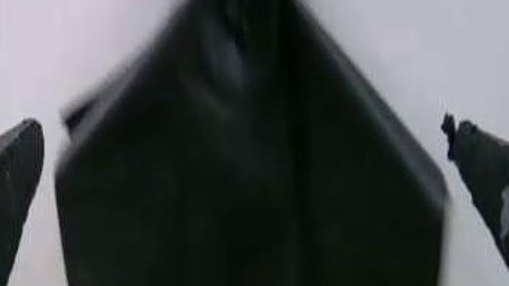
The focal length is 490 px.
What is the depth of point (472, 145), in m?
0.115
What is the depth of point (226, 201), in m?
0.370
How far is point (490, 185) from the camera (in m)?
0.109
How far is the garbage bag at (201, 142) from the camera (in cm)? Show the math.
Physical size ≈ 25.8 cm
Edges: (70, 142), (415, 142)
Size in the image = 415 − 70 = 345 px
Distance from the camera = focal length × physical size / size in the image = 490 × 25.8 / 345 = 36.6 cm
